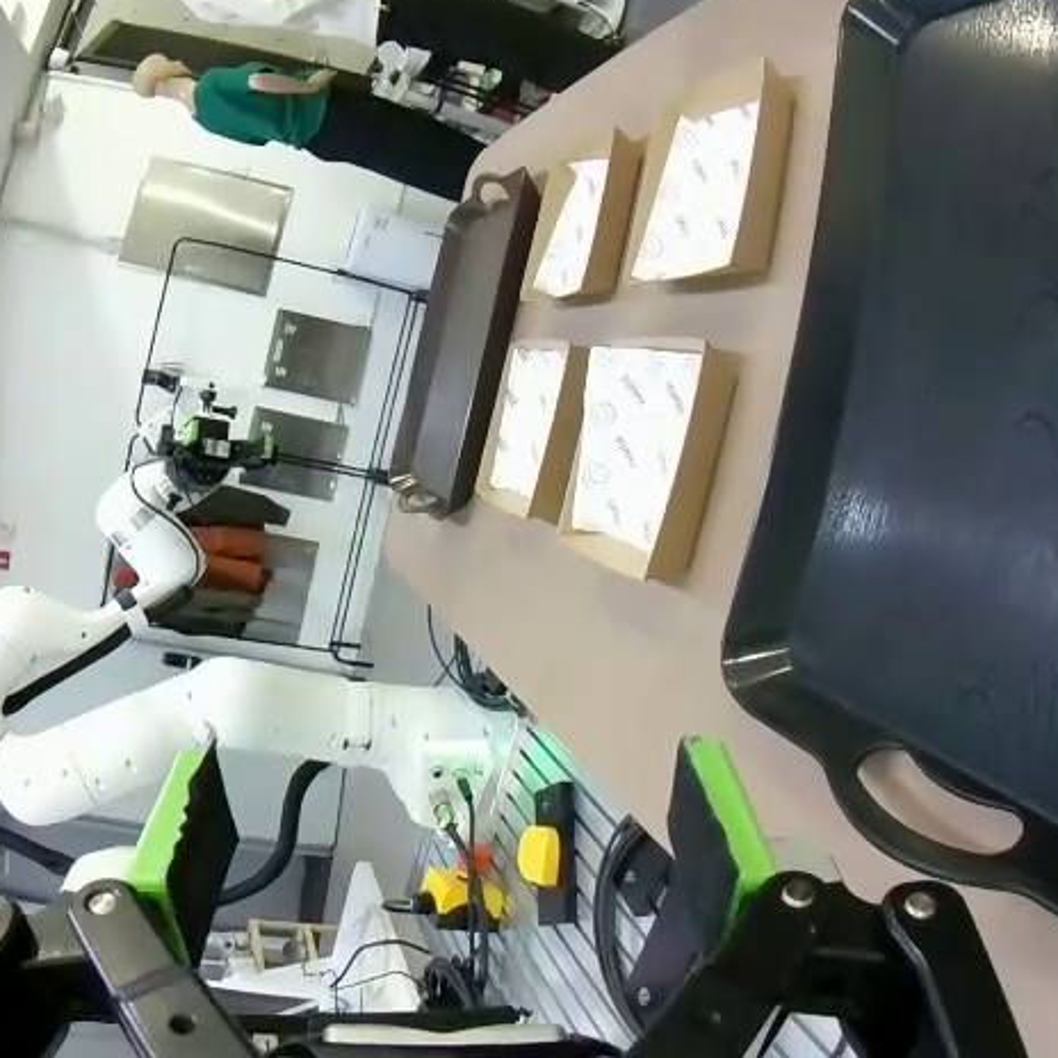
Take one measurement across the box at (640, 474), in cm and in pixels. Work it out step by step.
True size ~ 14.7 cm
Edge pixels: (621, 572), (667, 341)
Size in pixels = sqrt((667 - 621)**2 + (572 - 341)**2) = 236 px
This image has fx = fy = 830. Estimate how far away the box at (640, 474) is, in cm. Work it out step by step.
Distance = focal length * true size / size in pixels = 830 * 14.7 / 236 = 51.7 cm
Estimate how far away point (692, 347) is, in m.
0.46
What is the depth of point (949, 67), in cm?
30.2
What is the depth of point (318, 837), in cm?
452.7
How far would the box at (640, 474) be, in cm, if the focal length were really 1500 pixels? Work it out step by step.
Distance = focal length * true size / size in pixels = 1500 * 14.7 / 236 = 93.4 cm
